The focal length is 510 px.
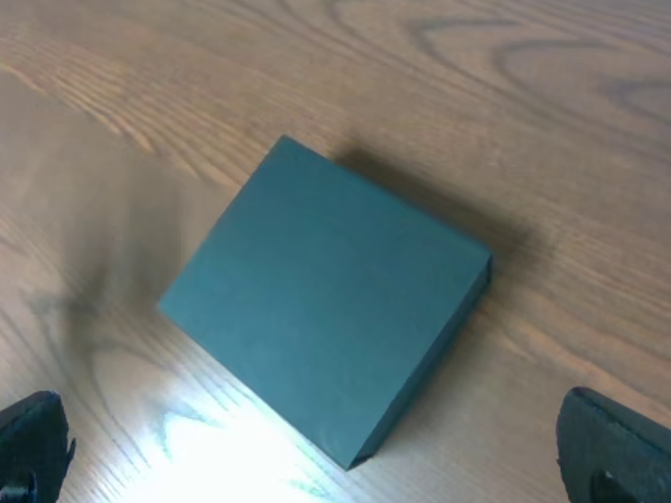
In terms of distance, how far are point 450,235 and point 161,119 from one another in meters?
0.393

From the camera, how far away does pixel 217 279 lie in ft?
1.336

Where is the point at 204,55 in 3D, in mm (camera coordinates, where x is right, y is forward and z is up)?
(-159, 600, 238)

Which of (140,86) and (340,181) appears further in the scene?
(140,86)

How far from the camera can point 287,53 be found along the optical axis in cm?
56.6

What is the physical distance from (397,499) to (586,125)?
354mm

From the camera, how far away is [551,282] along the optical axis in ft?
1.384

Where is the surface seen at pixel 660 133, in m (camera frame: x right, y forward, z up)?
(0.271, 0.434, 0.099)

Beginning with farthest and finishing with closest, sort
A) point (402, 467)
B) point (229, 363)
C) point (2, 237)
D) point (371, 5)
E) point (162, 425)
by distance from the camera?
point (2, 237)
point (371, 5)
point (162, 425)
point (402, 467)
point (229, 363)

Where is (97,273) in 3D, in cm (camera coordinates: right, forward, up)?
(-26.6, 54.7, -2.4)

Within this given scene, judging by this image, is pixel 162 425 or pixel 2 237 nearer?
pixel 162 425

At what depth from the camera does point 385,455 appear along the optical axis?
41.6 cm

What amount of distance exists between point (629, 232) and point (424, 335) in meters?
0.200

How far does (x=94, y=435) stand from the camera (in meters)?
0.490

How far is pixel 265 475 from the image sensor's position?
43.5cm

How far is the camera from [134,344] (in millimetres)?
507

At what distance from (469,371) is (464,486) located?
87mm

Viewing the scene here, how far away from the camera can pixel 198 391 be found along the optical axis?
47.4 cm

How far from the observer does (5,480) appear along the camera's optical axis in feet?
0.243

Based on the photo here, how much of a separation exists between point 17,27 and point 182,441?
666mm

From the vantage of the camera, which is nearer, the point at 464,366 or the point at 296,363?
the point at 296,363

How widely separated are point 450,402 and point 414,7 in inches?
15.81

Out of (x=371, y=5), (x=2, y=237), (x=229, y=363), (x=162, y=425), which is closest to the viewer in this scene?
(x=229, y=363)
